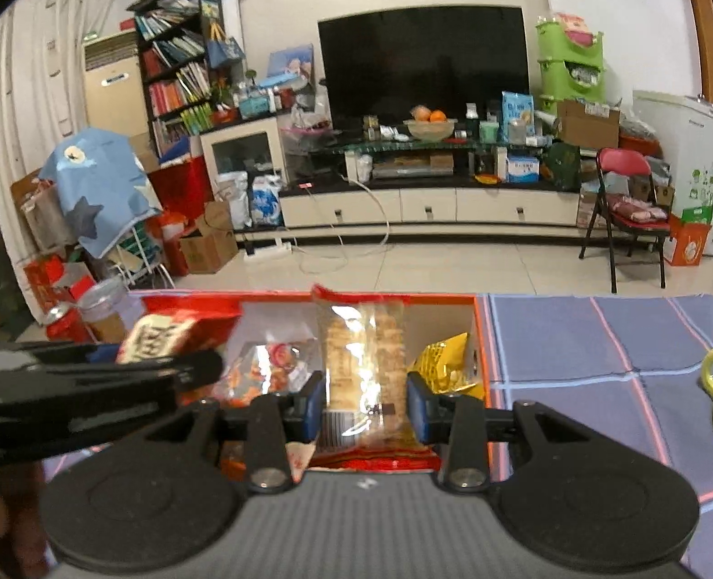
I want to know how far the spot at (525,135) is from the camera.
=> About 1.219 m.
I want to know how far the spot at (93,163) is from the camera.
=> About 1.069 m.
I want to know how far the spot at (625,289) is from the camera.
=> About 1.009 m.
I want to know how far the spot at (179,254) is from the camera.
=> About 1.513 m.
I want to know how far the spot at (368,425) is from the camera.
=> About 0.115 m.
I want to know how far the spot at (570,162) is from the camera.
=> About 1.109 m.
